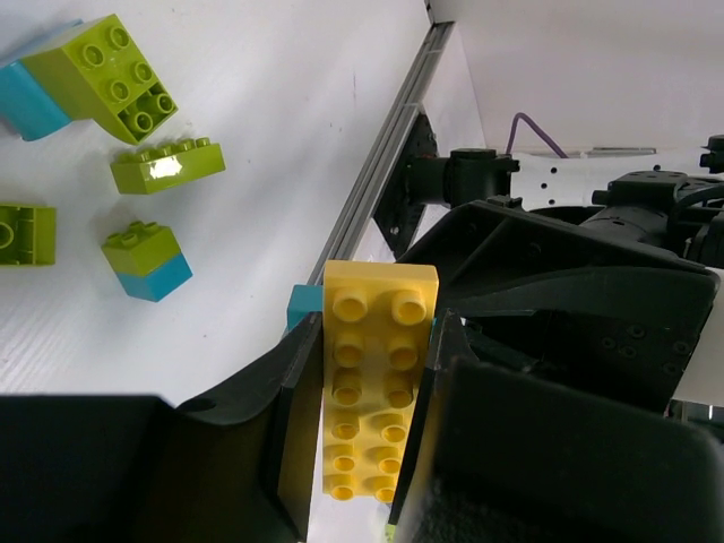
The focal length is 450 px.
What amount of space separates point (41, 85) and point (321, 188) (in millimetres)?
280

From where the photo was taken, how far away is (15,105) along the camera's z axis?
0.206 m

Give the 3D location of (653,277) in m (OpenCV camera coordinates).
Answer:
(0.099, 0.001, 0.149)

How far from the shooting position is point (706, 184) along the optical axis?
28.1cm

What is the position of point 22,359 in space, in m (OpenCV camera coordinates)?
(-0.190, 0.047, 0.245)

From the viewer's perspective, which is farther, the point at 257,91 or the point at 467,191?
the point at 467,191

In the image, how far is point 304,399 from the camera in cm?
10.0

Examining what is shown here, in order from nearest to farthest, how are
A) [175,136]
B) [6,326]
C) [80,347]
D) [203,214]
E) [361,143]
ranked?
1. [6,326]
2. [80,347]
3. [175,136]
4. [203,214]
5. [361,143]

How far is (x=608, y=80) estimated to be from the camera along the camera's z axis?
0.696 m

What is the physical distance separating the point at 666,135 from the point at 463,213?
2.440ft

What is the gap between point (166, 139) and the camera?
0.305m

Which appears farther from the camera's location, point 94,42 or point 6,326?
point 6,326

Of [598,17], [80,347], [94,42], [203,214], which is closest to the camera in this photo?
[94,42]

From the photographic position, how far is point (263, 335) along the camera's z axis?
0.414 metres

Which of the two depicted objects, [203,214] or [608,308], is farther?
[203,214]

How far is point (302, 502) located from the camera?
0.101m

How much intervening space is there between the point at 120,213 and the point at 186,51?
0.124 m

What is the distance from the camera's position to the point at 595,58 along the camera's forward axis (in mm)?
672

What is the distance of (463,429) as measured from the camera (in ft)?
0.130

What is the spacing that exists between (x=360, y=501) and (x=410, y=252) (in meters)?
0.545

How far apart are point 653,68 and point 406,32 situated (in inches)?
15.14

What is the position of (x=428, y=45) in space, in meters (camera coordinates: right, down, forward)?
(0.097, -0.337, 0.647)

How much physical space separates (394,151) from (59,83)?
1.345 feet
